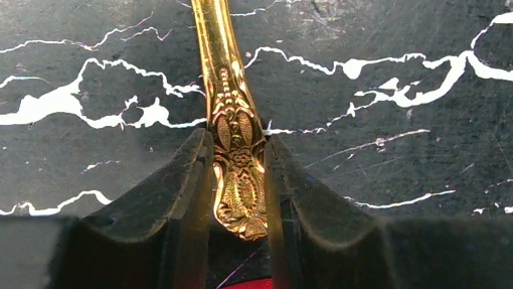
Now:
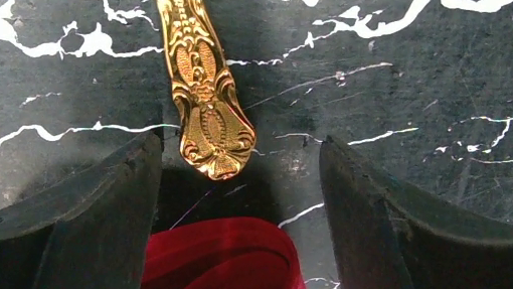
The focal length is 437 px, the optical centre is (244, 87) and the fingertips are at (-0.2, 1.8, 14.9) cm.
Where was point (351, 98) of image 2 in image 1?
[390, 163]
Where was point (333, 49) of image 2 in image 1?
[373, 118]
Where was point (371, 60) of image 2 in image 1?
[409, 127]
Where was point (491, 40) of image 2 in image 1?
out of view
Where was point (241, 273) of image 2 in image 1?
out of view
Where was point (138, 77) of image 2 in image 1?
[191, 145]
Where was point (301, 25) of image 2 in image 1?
[343, 96]
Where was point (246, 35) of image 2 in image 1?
[293, 106]
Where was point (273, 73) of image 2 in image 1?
[317, 140]
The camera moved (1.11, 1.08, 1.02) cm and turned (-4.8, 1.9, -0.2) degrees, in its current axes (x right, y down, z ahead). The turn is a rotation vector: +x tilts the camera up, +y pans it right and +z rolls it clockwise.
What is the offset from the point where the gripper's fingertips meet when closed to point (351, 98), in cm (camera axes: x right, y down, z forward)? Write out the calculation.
Same point in image 1: (390, 163)
Lens distortion: small
Without the rotation = (390, 163) rotated by (4.8, -1.9, 0.2) degrees = (372, 126)
Shift in y = 126 - 98 = 28 px
Pixels from centre = 126 - 87 = 39 px
Depth = (focal length * move down - pixels from centre * move ahead) / shift = (437 * 1.08 - 39 * 1.02) / 28 = (471.96 - 39.78) / 28 = 432.18 / 28 = 15.4 cm
Right of the camera = (x - centre x) * depth / focal length = (351 - 244) * 15.4 / 437 = 3.8 cm
Down from the camera = (y - centre y) * depth / focal length = (98 - 87) * 15.4 / 437 = 0.4 cm
From the fingertips = (right, down, depth) - fingertips = (3.8, 0.4, 15.4) - (-0.2, 1.8, 14.9) = (4.0, -1.4, 0.5) cm
Between the fingers? maybe
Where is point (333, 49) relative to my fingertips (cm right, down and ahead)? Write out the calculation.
Same point in image 1: (373, 118)
Lens distortion: small
Without the rotation = (373, 118) rotated by (4.8, -1.9, 0.2) degrees = (357, 82)
Shift in y = 82 - 49 = 33 px
Pixels from centre = 82 - 87 = -5 px
Depth = (focal length * move down - pixels from centre * move ahead) / shift = (437 * 1.08 - (-5) * 1.02) / 33 = (471.96 - (-5.1)) / 33 = 477.06 / 33 = 14.5 cm
Right of the camera = (x - centre x) * depth / focal length = (333 - 244) * 14.5 / 437 = 3.0 cm
Down from the camera = (y - centre y) * depth / focal length = (49 - 87) * 14.5 / 437 = -1.3 cm
From the fingertips = (right, down, depth) - fingertips = (3.0, -1.3, 14.5) - (-0.2, 1.8, 14.9) = (3.2, -3.1, -0.4) cm
Between the fingers? no
